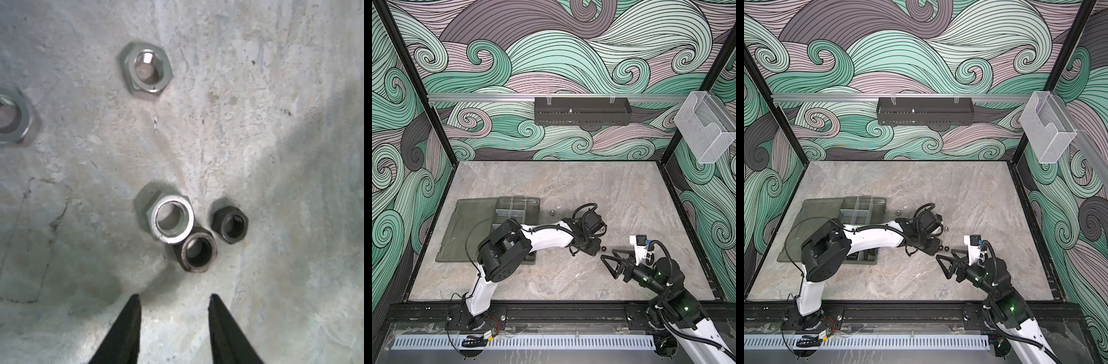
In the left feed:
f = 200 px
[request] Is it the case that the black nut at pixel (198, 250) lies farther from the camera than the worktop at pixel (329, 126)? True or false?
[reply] false
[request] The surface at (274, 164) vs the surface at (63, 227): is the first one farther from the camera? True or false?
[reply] true
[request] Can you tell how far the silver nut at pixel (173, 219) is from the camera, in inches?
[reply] around 4.5 inches
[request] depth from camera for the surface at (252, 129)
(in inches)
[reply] around 5.0 inches
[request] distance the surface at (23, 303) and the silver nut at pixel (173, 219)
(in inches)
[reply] around 3.1 inches
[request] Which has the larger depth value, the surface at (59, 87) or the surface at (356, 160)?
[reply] the surface at (356, 160)
